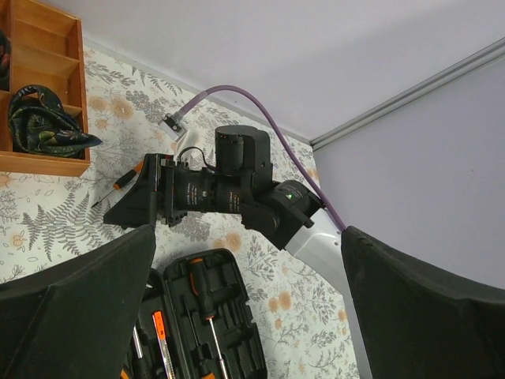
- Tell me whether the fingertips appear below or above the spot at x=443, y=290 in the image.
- The fingertips appear above the spot at x=443, y=290 in the image.
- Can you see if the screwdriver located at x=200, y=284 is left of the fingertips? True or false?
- True.
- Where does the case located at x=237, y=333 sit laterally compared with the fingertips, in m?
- Estimate: 0.025 meters to the left.
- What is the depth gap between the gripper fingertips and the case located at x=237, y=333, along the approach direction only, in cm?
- 7.3 centimeters along the approach axis.
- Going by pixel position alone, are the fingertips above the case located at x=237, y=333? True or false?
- True.
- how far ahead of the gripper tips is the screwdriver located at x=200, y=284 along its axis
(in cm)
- 12.5 centimeters or so.
